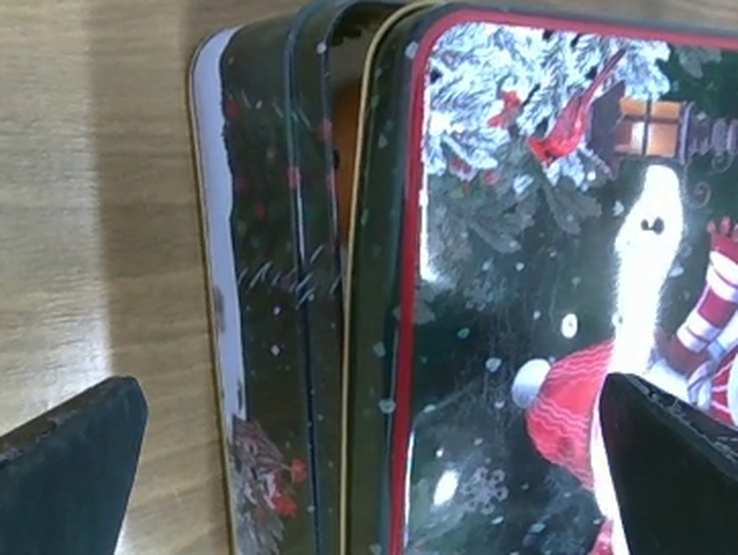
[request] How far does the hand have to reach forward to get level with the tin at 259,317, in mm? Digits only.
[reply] 37
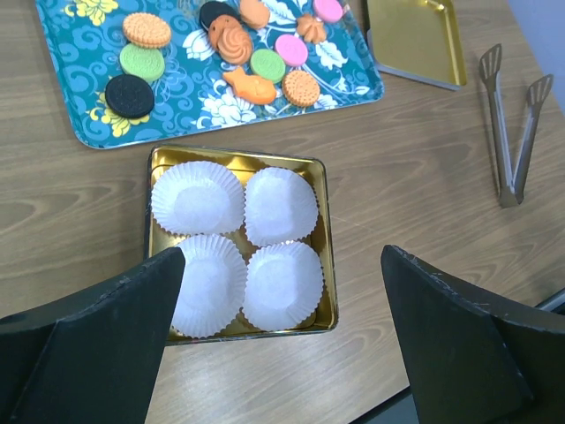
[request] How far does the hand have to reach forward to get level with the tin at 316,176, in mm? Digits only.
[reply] 181
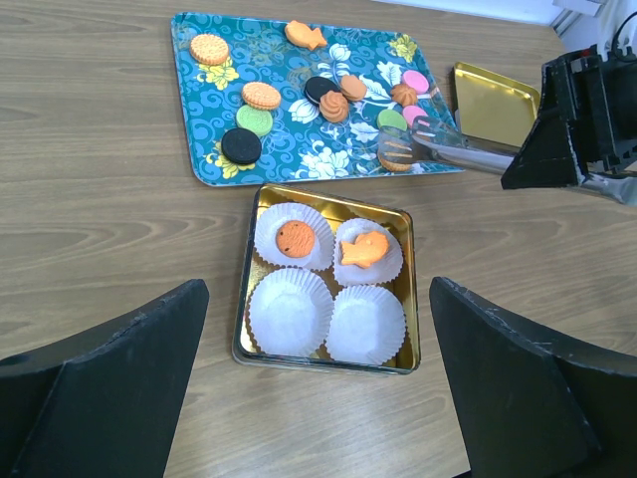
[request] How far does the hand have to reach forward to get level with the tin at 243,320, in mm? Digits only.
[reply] 91
